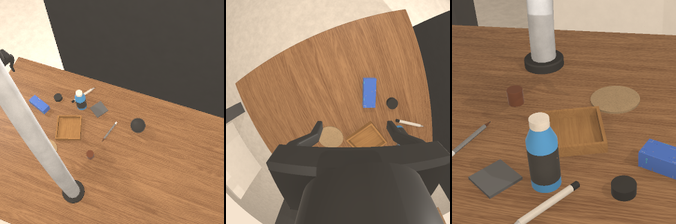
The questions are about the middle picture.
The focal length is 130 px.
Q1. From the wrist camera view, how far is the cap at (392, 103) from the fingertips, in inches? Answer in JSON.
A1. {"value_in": 12}

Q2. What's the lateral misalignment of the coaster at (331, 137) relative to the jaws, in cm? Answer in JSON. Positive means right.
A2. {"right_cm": -7}

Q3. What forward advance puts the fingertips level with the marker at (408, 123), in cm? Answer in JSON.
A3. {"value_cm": 28}

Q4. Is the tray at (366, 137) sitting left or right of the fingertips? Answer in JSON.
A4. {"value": "right"}

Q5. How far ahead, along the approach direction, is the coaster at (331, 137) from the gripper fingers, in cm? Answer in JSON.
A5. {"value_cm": 28}

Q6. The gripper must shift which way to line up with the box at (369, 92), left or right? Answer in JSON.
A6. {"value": "right"}

